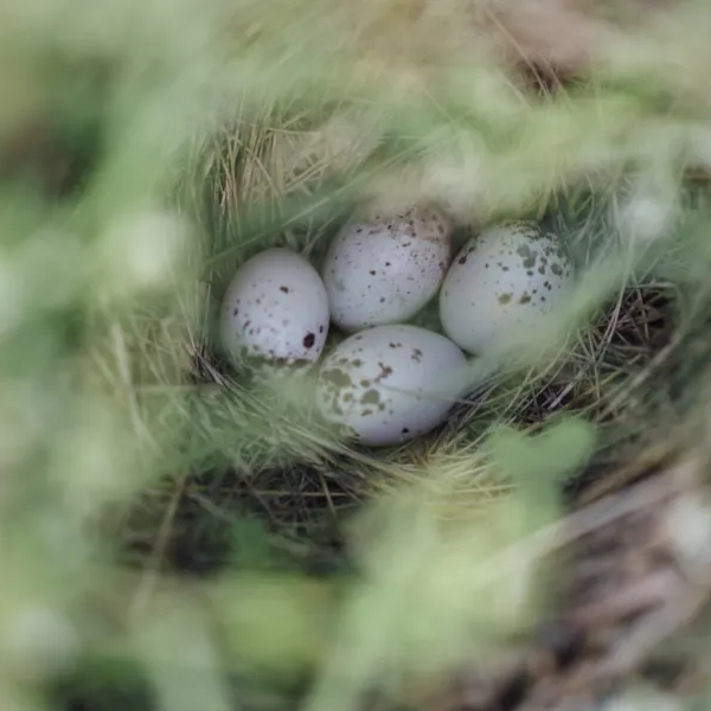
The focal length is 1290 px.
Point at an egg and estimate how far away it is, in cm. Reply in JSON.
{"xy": [390, 383], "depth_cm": 15.5}
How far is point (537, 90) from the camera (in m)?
0.148
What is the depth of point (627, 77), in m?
0.137
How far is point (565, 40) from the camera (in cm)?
14.2
